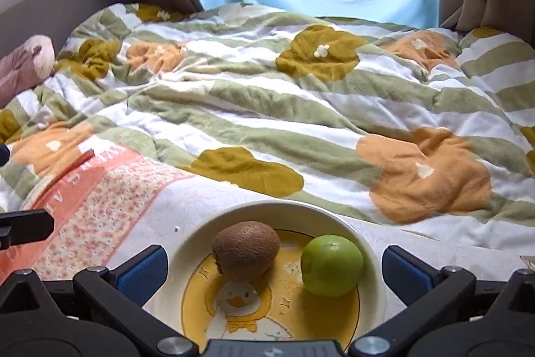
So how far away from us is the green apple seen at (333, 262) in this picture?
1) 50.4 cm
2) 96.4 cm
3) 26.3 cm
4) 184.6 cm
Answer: 3
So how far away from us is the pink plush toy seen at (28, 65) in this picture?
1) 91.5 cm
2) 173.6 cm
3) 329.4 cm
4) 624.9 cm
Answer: 1
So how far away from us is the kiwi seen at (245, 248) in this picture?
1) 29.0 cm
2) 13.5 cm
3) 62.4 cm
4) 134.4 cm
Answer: 1
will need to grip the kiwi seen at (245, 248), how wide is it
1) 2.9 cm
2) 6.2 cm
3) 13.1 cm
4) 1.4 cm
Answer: 2
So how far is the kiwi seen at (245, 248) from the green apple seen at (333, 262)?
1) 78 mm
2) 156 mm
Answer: 1
